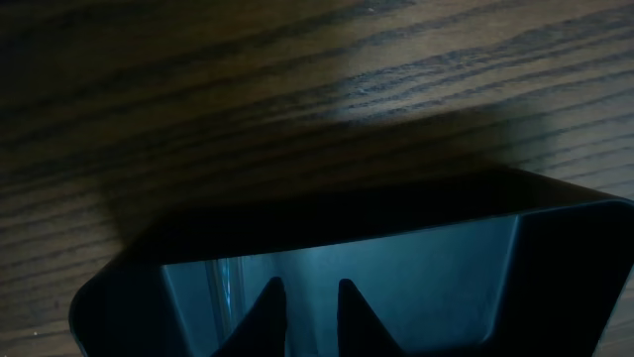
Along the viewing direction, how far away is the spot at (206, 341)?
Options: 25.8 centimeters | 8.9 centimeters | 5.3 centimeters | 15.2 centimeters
15.2 centimeters
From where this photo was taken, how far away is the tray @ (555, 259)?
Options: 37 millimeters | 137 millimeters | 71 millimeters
137 millimeters
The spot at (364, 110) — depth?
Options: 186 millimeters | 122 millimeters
122 millimeters
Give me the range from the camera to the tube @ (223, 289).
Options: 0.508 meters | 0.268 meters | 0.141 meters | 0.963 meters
0.141 meters
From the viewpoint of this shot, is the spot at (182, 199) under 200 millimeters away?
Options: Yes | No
Yes
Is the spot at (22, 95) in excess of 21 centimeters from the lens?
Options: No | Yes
No
